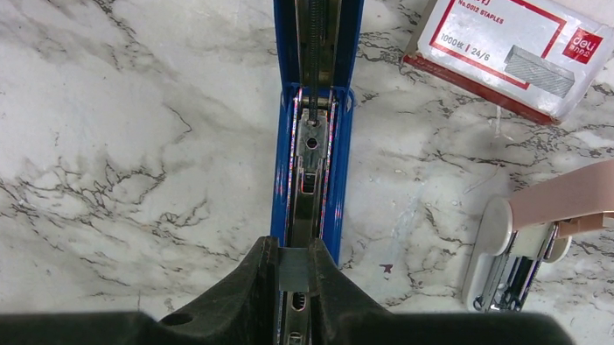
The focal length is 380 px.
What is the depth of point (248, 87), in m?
0.170
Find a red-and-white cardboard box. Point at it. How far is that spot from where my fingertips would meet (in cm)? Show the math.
Where the fingertips would meet: pixel (294, 245), depth ≈ 14.9 cm
Red-and-white cardboard box: pixel (499, 41), depth ≈ 14.3 cm
Ahead = object depth - fingertip depth = 14.3 - 14.9 = -0.6 cm
Right of the fingertips ≈ 7.8 cm
Down from the fingertips ≈ -7.8 cm
Distance = √(ahead² + right² + down²) = √((-0.6)² + 7.8² + (-7.8)²) = 11.0 cm
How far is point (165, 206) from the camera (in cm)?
19.1
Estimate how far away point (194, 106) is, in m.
0.175
